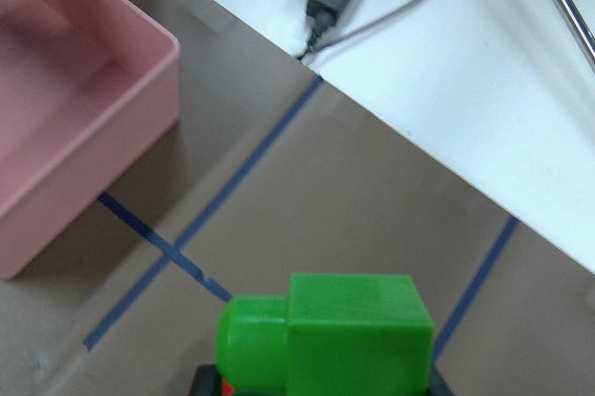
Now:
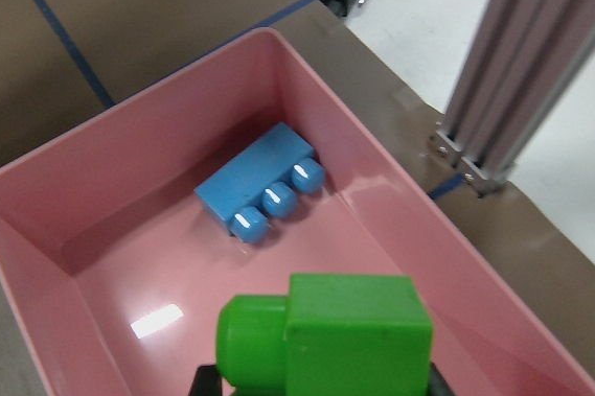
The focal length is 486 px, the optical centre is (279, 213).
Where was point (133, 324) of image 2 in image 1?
out of view
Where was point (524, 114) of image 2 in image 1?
out of view
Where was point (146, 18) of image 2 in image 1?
out of view
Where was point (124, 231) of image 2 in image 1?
out of view
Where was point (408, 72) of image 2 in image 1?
out of view
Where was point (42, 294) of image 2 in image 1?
out of view
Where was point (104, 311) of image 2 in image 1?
out of view
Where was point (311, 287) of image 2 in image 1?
moved
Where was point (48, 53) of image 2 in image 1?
out of view
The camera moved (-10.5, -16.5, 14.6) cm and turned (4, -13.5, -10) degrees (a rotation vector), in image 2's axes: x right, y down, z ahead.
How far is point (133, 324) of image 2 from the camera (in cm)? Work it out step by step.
Match in image 1: out of view, so can't triangulate
Estimated depth ≈ 37.7 cm
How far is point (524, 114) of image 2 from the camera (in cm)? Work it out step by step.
Match in image 1: out of view, so can't triangulate
Estimated depth ≈ 31.4 cm
